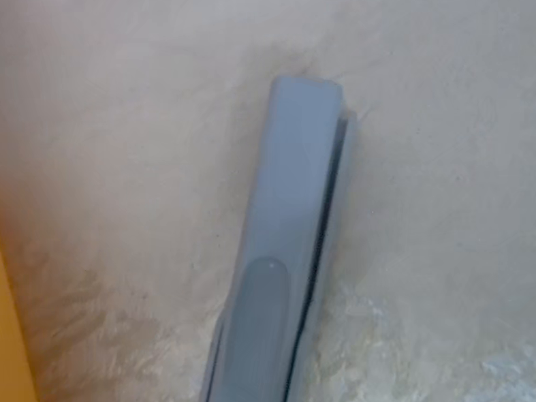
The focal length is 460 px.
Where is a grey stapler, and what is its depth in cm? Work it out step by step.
Pixel: (280, 219)
Edges: (215, 334), (299, 352)
Apparent size = √((299 - 215)² + (352 - 334)²) = 86 px
Physical size ≈ 2.4 cm
Distance = focal length × physical size / apparent size = 460 × 2.4 / 86 = 12.8 cm
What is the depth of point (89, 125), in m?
0.185
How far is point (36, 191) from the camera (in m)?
0.187
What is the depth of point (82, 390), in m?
0.171
